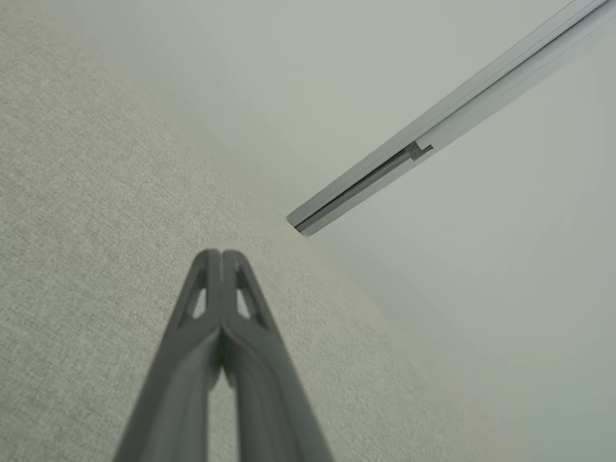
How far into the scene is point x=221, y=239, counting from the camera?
12.4 inches
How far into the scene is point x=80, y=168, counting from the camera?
9.3 inches
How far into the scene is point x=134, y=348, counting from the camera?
7.7 inches
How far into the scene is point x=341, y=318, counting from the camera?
15.9 inches
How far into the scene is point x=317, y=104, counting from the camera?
26.5 inches
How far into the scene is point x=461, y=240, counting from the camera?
32.4 inches
